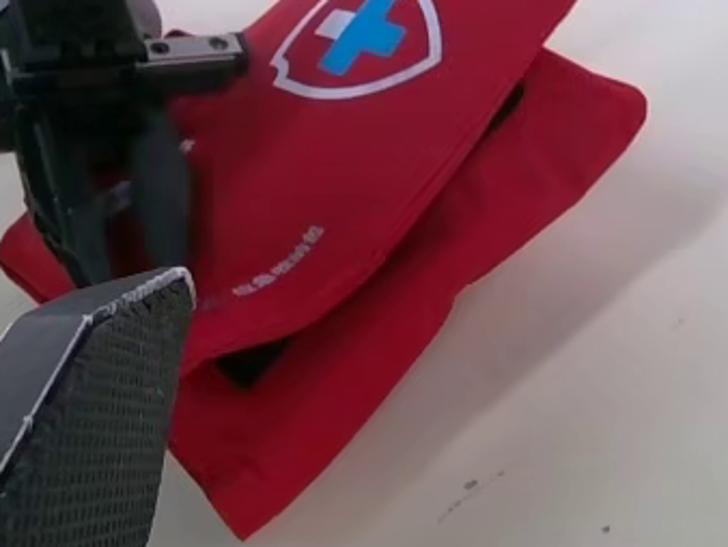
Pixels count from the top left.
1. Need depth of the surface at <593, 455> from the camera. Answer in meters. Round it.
0.23m
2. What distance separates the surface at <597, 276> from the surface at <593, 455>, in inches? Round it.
3in
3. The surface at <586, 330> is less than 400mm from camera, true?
Yes
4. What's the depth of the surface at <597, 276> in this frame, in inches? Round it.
11in
